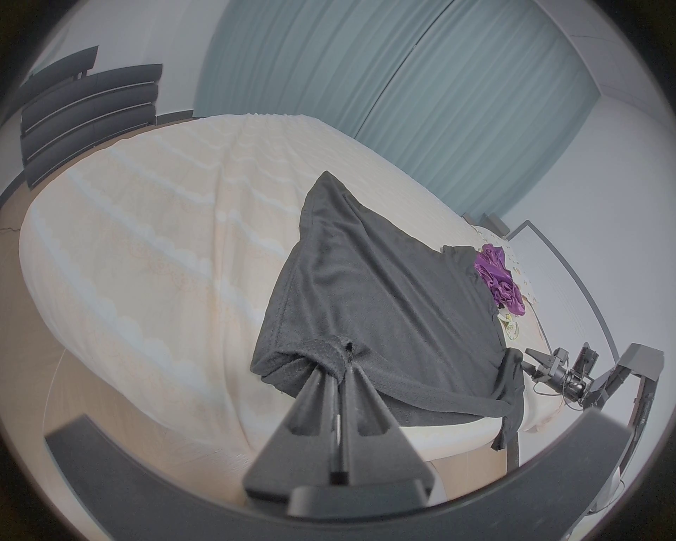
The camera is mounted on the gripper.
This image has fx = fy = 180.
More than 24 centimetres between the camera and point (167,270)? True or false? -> False.
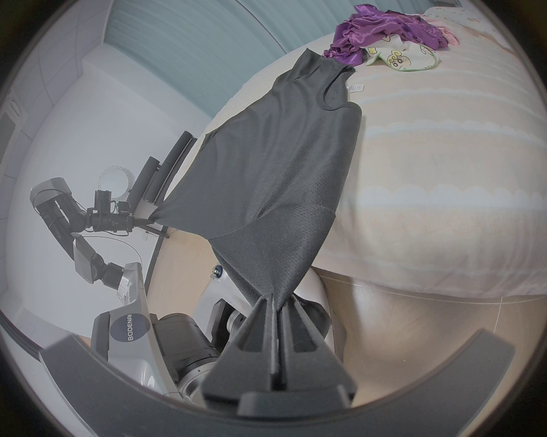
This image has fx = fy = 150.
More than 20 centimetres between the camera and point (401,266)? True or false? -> False.
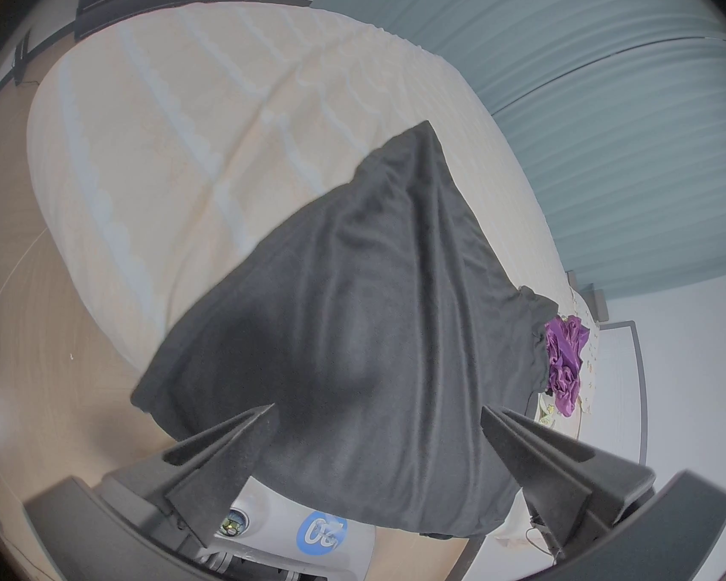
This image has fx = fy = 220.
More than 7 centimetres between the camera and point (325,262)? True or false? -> True.
